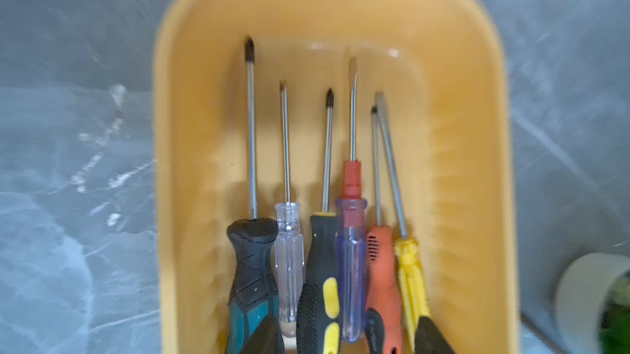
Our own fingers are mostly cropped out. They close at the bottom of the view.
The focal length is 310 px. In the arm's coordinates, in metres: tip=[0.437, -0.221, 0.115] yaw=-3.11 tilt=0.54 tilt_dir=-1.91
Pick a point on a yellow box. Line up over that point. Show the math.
Yellow box: pixel (172, 274)
Where the gripper would land: (310, 259)
Error right in the picture ≈ -0.061 m
Error up in the picture ≈ 0.008 m (measured parallel to the ground, though from here the point appears below the landing spot)
Picture right, in the arm's axes = (cos(yaw), sin(yaw)) = (cos(-3.11), sin(-3.11)) = (-1.000, -0.032)
Picture up, in the arm's axes = (-sin(yaw), cos(yaw)) = (0.032, -1.000)
Move = error right · picture right + error up · picture up = -0.061 · (-1.000, -0.032) + 0.008 · (0.032, -1.000) = (0.061, -0.006) m
New position = tip + move = (0.437, -0.221) + (0.061, -0.006) = (0.498, -0.227) m
Distance to move = √(0.061² + (-0.006)²) = 0.061 m
Lined up to begin with (within 0.02 m)? 0.061 ≥ 0.02, so no
